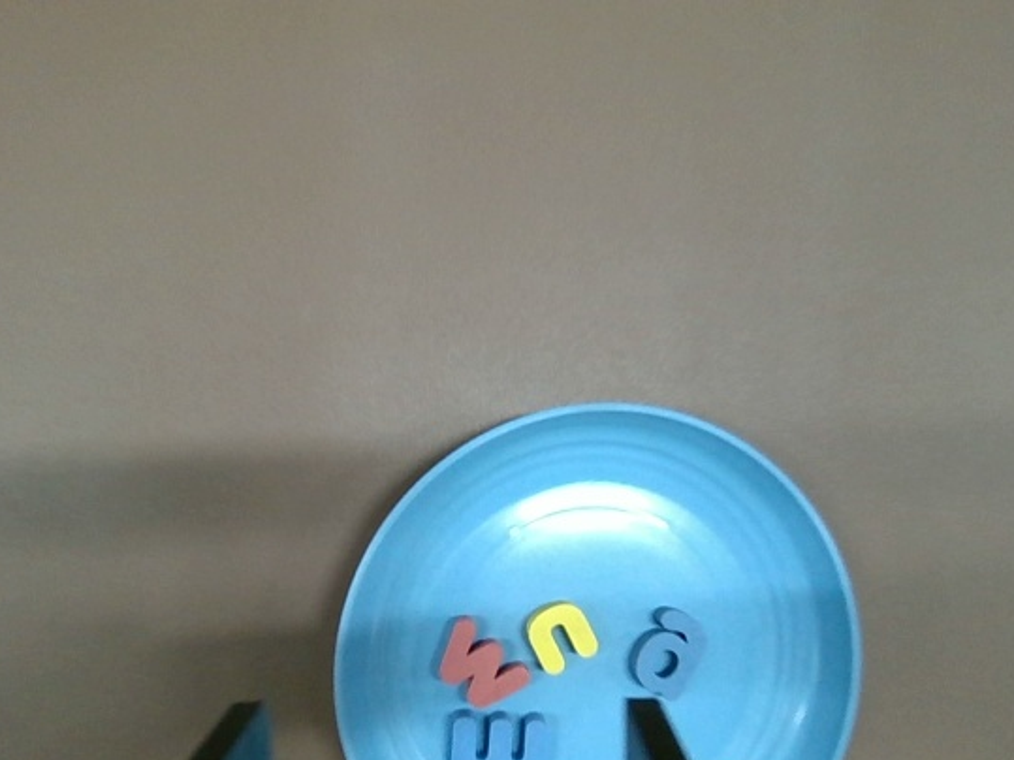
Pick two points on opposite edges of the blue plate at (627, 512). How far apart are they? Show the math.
Actual size: about 19.5 cm
Opposite edges: (344, 740), (837, 555)
Size in pixels = sqrt((837 - 344)^2 + (740 - 555)^2) = 527 px
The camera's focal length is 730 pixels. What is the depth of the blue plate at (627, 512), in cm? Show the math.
Depth = focal length * actual size / size in pixels = 730 * 19.5 / 527 = 27.0 cm
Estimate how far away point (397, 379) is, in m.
0.283
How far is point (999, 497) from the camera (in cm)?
31.0
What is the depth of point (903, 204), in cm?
30.4
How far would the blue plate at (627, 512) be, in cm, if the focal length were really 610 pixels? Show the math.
Depth = focal length * actual size / size in pixels = 610 * 19.5 / 527 = 22.6 cm
